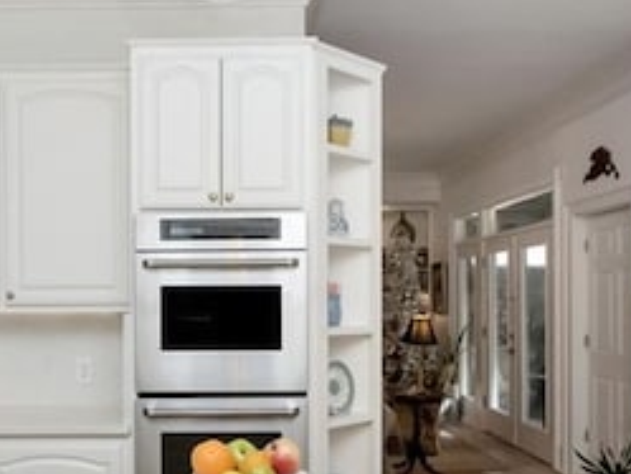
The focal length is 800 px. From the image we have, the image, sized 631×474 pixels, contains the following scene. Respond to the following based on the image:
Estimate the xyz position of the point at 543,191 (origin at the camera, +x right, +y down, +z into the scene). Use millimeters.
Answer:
(1773, -345, 6666)

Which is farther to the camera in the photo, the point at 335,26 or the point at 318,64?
the point at 335,26

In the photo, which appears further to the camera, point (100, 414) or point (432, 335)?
point (432, 335)

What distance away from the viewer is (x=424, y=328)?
7137mm

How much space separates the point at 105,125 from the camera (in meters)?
3.25

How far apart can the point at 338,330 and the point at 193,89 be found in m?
1.13

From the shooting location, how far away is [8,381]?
3427 mm

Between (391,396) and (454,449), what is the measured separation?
1.26 metres

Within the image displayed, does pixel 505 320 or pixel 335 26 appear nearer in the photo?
pixel 335 26

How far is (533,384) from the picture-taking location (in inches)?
283

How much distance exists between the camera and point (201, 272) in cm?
306

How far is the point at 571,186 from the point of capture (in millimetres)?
6170

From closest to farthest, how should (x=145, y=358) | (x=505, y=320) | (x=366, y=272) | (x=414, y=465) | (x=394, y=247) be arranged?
(x=145, y=358) < (x=366, y=272) < (x=414, y=465) < (x=505, y=320) < (x=394, y=247)

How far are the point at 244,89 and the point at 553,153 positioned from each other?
12.9ft

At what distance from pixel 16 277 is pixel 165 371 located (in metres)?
0.76

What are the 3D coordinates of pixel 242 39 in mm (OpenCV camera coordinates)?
(-313, -803, 3315)

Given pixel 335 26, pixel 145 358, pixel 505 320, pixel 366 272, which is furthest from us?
pixel 505 320

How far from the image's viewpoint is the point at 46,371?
345 centimetres

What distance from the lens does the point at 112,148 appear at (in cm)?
325

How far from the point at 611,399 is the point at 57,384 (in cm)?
377

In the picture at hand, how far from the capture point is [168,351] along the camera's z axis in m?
3.02

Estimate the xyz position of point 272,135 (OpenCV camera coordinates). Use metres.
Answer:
(-0.18, -0.39, 3.15)

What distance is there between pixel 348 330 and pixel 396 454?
364cm
